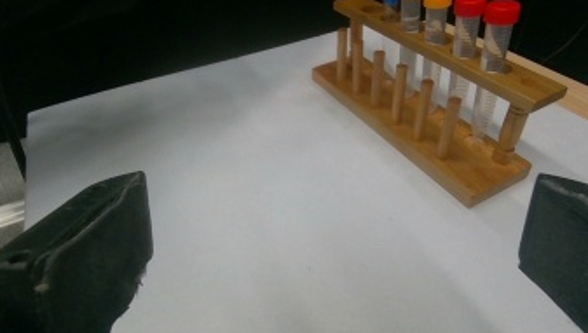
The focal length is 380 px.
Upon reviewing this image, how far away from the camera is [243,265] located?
0.266m

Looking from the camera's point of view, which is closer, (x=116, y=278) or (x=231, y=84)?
(x=116, y=278)

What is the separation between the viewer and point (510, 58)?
1.625 feet

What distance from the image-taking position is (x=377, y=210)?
296 millimetres

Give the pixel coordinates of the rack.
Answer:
(433, 121)

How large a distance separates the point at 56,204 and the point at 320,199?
0.224m

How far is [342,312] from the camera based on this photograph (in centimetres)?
23.5

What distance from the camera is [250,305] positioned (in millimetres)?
242

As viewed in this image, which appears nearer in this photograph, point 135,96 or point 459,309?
point 459,309

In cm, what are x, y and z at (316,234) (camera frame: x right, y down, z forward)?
(1.7, 5.1, 28.2)

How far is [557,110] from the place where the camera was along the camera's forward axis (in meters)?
0.379

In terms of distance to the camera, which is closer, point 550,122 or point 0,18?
point 0,18

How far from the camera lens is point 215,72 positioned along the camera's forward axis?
0.479m

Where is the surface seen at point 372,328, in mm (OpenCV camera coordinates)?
(47, 98, 227)

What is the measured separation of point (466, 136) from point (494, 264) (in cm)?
12.3

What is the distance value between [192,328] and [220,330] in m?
0.018

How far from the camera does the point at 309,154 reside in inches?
13.83

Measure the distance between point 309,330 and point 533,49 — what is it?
1.535 meters
